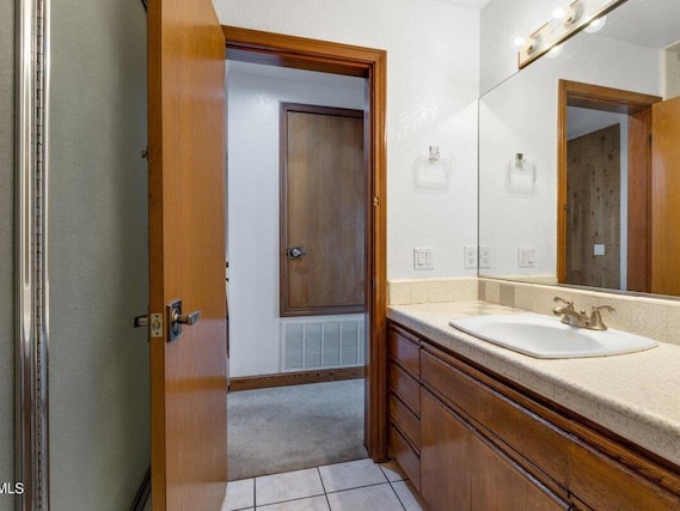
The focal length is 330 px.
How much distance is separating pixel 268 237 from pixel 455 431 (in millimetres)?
2026

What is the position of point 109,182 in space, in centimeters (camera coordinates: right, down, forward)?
(-65, -21, 96)

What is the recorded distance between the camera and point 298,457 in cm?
183

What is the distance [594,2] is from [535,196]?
2.60 feet

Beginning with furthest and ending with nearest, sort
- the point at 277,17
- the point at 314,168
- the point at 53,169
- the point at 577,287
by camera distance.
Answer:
the point at 314,168 → the point at 277,17 → the point at 577,287 → the point at 53,169

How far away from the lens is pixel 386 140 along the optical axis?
69.6 inches

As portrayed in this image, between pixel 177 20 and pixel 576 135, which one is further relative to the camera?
pixel 576 135

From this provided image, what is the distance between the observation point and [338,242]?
2.90 meters

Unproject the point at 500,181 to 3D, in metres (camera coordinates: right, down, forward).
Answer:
(0.88, -0.41, 1.79)

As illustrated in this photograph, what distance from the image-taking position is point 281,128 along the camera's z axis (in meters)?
2.74

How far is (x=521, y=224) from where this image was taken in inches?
67.1

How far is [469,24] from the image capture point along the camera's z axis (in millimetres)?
1885

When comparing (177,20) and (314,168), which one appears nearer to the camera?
(177,20)

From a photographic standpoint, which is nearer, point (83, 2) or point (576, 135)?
point (83, 2)

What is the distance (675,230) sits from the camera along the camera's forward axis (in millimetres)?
1029

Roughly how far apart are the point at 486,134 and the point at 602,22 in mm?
669

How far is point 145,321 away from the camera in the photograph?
866 millimetres

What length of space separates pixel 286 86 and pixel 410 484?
2.85 metres

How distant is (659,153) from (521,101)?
744 mm

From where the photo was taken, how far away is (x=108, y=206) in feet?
3.15

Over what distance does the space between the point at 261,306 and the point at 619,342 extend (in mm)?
2305

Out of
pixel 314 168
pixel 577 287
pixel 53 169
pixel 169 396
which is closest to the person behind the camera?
pixel 53 169

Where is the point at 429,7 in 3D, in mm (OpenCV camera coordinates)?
(501, -1374, 1821)
